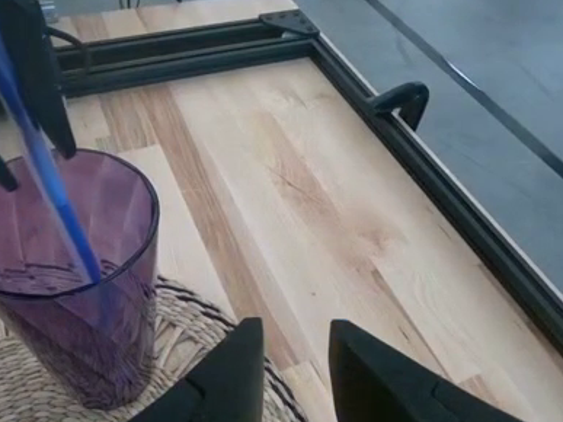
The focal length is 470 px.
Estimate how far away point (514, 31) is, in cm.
249.4
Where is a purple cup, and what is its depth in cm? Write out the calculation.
Pixel: (82, 322)
Edges: (12, 329), (156, 197)
Apparent size = sqrt((156 - 12)^2 + (329 - 197)^2) = 195 px
Physical size ≈ 8.5 cm
Distance = focal length * physical size / apparent size = 470 * 8.5 / 195 = 20.5 cm
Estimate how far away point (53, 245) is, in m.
0.256
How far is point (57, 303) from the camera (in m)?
0.182
